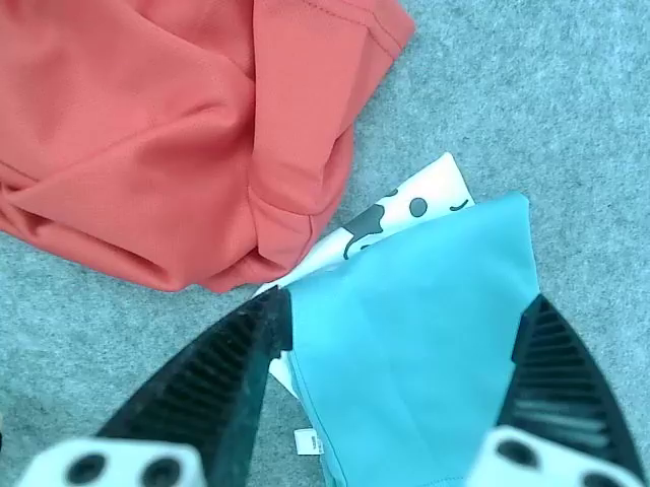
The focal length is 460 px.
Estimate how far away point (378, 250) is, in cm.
22.8
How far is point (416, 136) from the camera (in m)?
0.238
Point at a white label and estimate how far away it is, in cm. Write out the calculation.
Position in the image: (308, 441)
Edges: (309, 429), (309, 455)
Span in pixels = 455 − 429 = 26 px
Real span ≈ 1.4 cm
Depth = focal length × real span ÷ span in pixels = 460 × 1.4 ÷ 26 = 24.8 cm
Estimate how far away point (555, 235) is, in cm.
27.5
